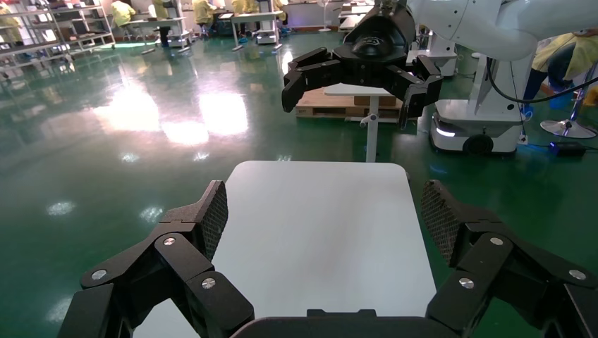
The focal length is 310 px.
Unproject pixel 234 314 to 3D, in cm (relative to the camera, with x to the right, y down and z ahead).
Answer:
(-1.7, 3.6, 7.8)

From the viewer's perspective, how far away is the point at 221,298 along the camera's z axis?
0.271 ft

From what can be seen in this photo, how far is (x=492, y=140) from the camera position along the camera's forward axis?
1.659 metres

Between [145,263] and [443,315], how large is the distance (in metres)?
0.092

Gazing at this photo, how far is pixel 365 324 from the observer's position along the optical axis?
0.071m

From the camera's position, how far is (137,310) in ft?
0.328

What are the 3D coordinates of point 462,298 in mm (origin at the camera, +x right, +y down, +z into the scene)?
(43, 33, 80)

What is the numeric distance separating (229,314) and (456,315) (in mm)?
56

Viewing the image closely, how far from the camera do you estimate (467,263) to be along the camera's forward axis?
0.303ft

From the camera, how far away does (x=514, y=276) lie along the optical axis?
9.8cm

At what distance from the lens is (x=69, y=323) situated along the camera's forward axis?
7.6 cm

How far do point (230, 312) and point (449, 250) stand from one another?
0.095 meters

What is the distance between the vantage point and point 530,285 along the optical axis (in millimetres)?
96

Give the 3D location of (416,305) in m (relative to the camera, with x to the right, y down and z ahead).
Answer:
(0.195, 0.223, 0.509)

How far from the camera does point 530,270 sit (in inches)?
3.90
